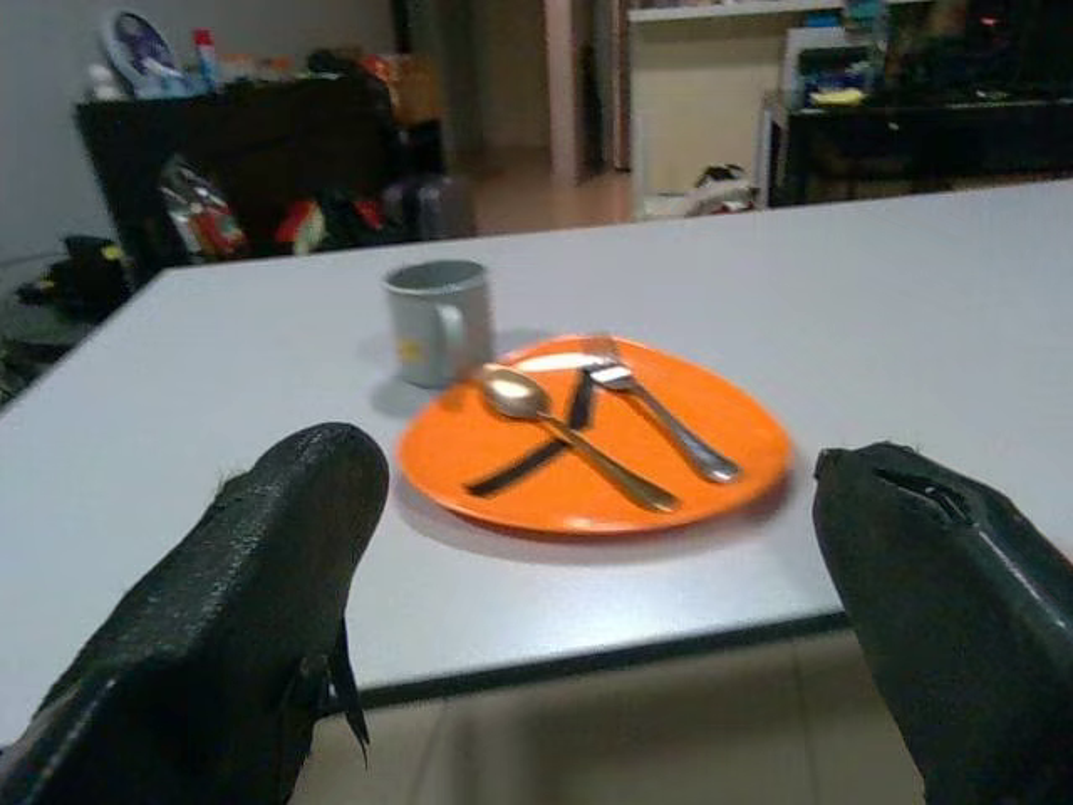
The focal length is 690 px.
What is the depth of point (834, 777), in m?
0.868
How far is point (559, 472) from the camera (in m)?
0.386
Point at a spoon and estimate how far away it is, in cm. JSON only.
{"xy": [554, 421], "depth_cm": 42.1}
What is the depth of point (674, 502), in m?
0.355
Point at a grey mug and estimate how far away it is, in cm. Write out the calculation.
Location: (440, 321)
Edge pixels: (394, 333), (491, 315)
Size in pixels = √((491 − 394)² + (333 − 315)²) = 99 px
True size ≈ 6.8 cm
Distance from the camera = focal length × true size / size in pixels = 690 × 6.8 / 99 = 47.4 cm
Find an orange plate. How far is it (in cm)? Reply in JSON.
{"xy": [740, 455], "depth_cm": 39.1}
